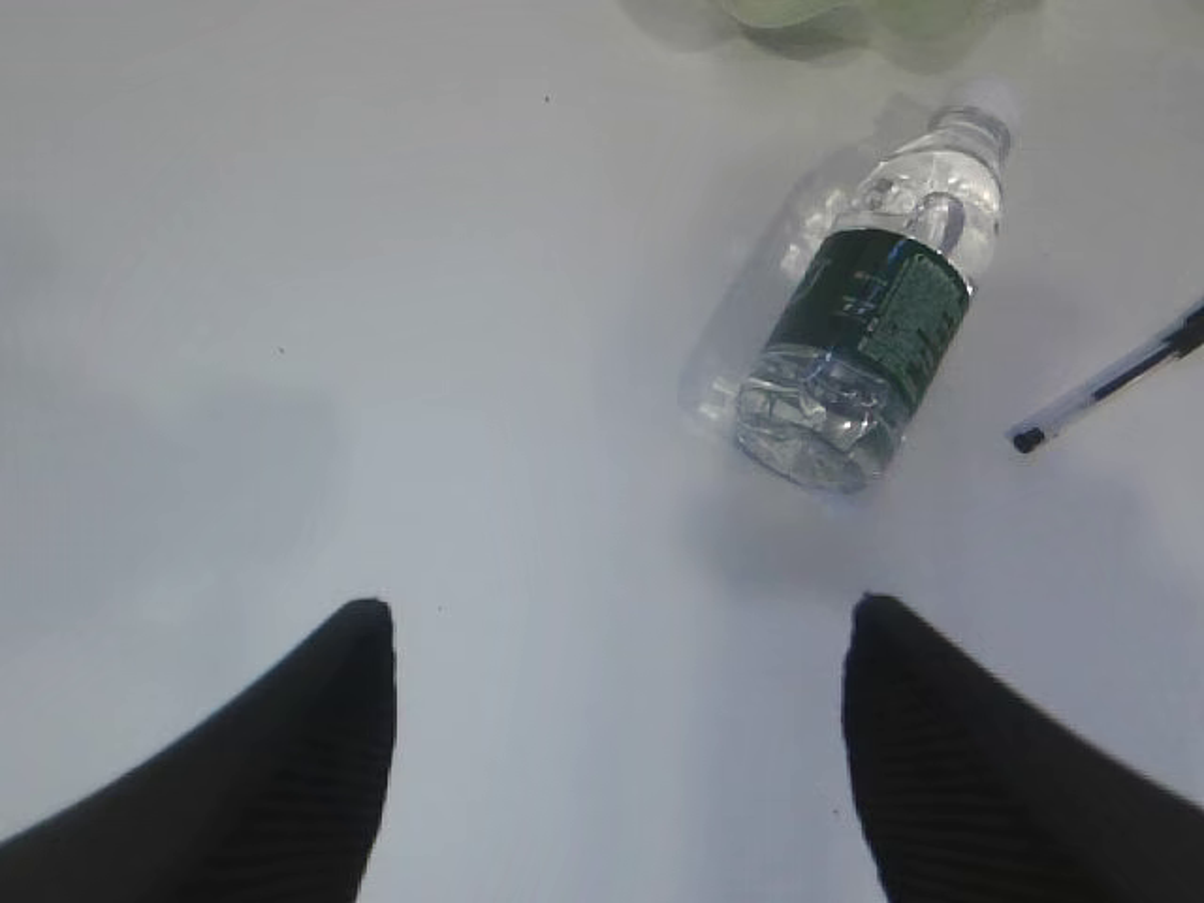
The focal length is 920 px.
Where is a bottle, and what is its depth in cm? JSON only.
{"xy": [830, 396], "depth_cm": 31.3}
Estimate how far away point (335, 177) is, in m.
0.383
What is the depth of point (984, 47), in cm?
42.6
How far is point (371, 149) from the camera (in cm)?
38.8
